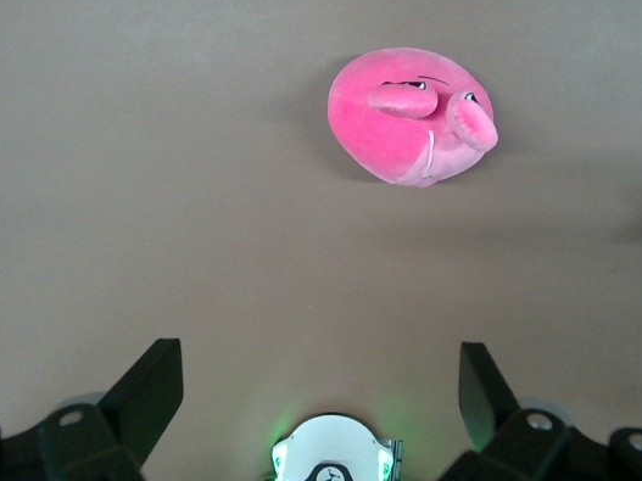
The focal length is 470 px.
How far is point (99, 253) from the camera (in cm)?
64.9
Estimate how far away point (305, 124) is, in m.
0.60
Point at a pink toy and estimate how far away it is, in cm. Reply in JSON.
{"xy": [411, 115], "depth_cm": 42.1}
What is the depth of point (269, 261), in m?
0.64
